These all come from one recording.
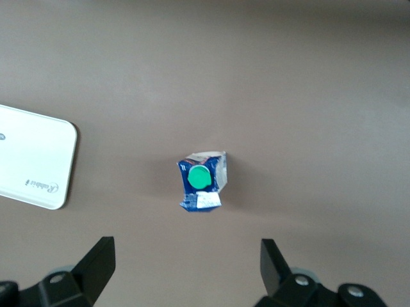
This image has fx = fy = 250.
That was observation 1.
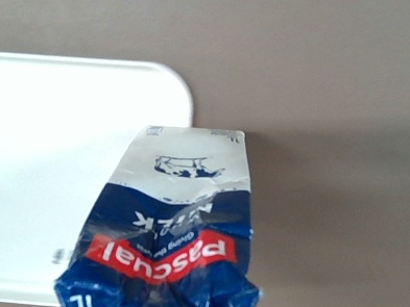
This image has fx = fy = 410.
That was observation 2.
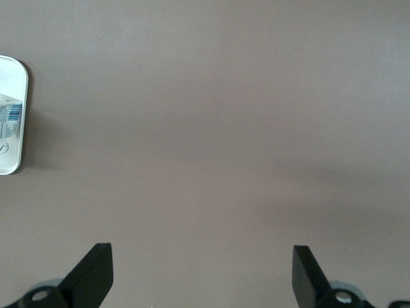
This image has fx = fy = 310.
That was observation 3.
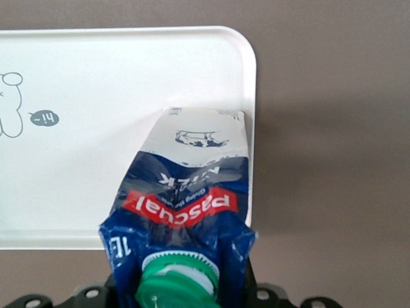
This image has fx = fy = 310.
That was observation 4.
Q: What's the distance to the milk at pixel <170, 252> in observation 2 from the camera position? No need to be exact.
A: about 13 centimeters
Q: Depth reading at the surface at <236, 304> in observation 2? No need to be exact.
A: about 11 centimeters
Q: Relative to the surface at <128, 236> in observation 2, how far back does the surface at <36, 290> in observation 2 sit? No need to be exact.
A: about 23 centimeters
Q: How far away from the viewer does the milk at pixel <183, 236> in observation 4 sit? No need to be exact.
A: about 12 centimeters
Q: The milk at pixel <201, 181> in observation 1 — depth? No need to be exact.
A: about 36 centimeters
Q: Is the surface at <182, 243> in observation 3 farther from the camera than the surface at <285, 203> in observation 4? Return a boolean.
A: true
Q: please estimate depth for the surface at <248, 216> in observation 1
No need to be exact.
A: about 55 centimeters
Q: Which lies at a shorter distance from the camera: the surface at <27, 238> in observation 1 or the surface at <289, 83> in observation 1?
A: the surface at <289, 83> in observation 1
